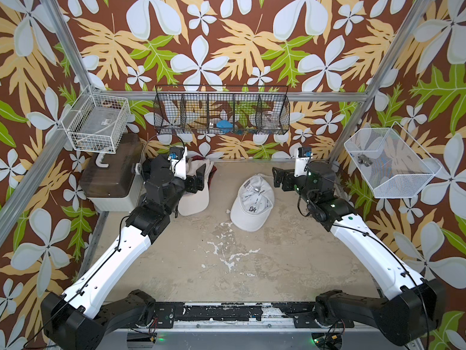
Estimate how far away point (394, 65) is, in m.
0.839
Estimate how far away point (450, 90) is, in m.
0.622
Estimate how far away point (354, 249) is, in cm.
49.8
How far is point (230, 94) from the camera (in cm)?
93.3
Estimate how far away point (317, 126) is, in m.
1.104
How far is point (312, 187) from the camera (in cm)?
58.9
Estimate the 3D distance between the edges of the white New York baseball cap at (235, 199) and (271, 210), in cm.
17.1
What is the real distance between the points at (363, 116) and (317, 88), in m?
0.272
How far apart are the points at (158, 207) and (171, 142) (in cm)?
71.3
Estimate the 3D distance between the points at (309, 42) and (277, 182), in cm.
54.2
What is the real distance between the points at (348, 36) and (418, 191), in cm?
59.1
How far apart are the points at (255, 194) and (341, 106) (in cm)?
56.8
